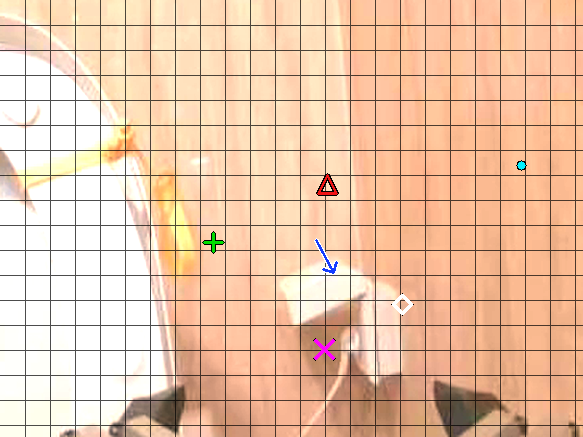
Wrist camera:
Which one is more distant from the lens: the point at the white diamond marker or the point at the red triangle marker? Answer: the point at the red triangle marker
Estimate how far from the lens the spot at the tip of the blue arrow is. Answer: 644 millimeters
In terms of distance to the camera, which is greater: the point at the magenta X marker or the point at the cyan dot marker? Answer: the point at the magenta X marker
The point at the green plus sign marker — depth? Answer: 742 millimeters
